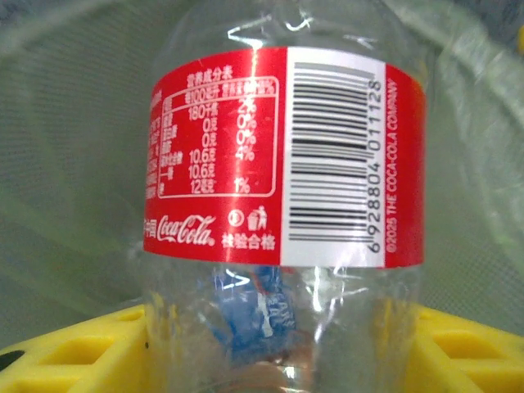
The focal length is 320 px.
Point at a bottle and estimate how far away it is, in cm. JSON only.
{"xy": [282, 255], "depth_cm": 5.8}
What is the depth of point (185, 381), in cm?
6.0
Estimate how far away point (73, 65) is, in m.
0.142
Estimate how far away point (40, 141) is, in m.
0.147
